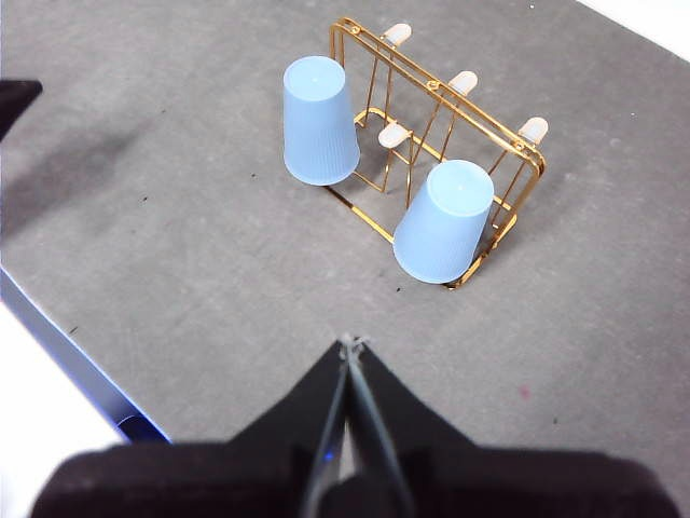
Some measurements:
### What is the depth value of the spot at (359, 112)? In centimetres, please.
61.2 centimetres

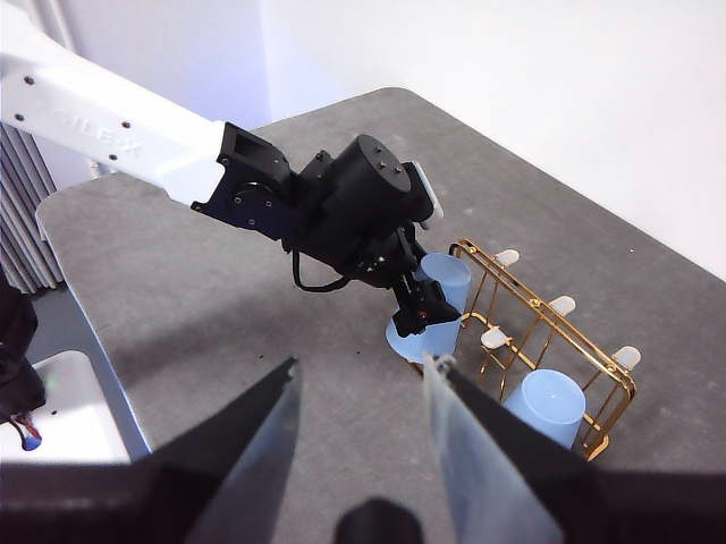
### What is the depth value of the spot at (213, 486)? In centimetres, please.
7.1 centimetres

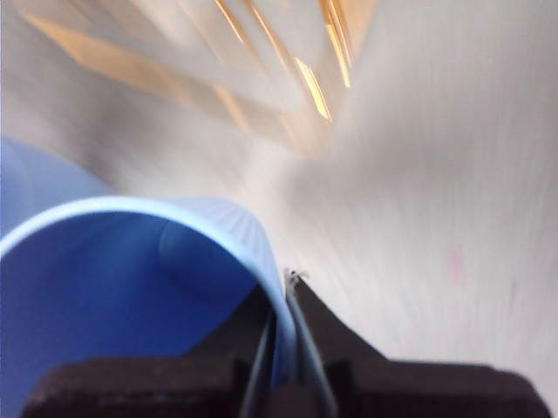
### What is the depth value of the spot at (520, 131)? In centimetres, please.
26.5 centimetres

